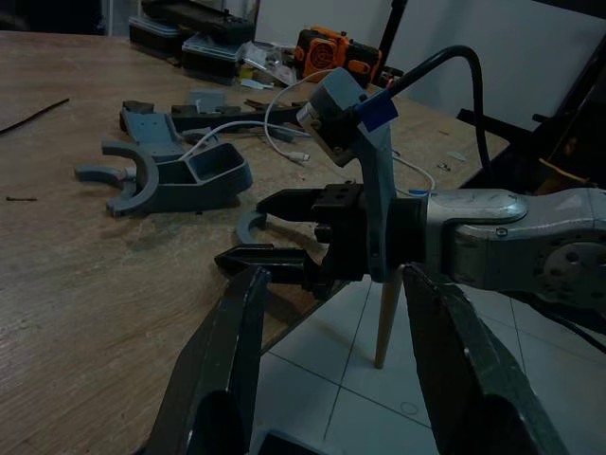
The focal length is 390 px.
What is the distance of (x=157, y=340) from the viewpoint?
21.7 cm

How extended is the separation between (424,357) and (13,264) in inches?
9.81

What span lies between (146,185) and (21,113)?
0.218 m

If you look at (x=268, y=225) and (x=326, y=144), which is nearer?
(x=326, y=144)

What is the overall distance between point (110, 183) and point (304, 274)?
187mm

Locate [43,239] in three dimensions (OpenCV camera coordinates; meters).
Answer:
(-0.177, 0.008, 0.256)

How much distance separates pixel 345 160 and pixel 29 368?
19.1cm

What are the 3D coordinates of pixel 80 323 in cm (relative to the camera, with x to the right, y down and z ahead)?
(-12.6, 5.3, 21.2)

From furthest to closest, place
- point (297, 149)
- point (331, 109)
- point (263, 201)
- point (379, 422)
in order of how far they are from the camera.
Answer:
point (379, 422) → point (297, 149) → point (263, 201) → point (331, 109)

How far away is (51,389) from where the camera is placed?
0.180 meters

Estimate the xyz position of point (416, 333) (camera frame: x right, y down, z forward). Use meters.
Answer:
(0.028, 0.027, 0.101)

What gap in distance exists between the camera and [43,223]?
269 millimetres

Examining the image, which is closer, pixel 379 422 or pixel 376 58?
pixel 376 58

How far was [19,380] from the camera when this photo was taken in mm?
179

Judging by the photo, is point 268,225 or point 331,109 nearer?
point 331,109

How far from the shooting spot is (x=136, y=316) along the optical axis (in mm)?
226

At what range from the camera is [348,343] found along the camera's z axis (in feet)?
3.846

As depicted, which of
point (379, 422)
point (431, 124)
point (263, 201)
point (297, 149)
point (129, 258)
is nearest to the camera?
point (129, 258)

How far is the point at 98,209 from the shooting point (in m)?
0.296

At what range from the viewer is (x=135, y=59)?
0.650 m

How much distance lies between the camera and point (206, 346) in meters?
0.072
